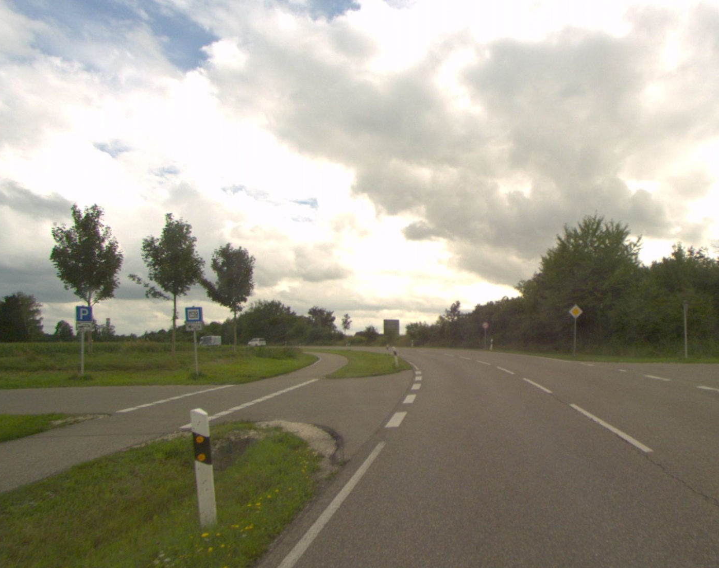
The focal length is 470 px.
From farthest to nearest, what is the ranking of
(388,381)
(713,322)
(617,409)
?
(713,322) → (388,381) → (617,409)

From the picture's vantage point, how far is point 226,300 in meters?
31.4

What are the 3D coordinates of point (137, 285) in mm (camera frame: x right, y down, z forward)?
(-9488, 266, 24113)

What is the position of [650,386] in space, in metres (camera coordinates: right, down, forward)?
(7.97, 2.73, 11.21)

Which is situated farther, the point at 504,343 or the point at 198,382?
the point at 504,343

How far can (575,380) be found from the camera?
13.5 m

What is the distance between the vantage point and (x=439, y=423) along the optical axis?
8.67m

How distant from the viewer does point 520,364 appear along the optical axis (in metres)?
21.5

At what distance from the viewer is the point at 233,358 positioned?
30269 mm

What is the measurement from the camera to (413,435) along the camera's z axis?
7813mm

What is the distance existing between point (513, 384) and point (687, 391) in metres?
5.13

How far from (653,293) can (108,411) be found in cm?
2687

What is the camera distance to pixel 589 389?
457 inches

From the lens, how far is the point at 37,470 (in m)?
7.77

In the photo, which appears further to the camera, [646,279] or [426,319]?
[426,319]

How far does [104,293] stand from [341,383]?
14.3 metres

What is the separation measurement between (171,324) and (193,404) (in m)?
10.7

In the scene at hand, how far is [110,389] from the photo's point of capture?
1926cm

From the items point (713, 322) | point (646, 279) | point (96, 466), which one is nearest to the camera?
point (96, 466)

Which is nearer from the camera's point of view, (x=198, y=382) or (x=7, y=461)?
(x=7, y=461)

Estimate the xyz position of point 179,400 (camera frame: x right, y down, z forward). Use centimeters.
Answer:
(-506, 351, 1513)

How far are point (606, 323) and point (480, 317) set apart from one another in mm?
20761

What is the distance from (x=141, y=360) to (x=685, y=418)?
79.3ft
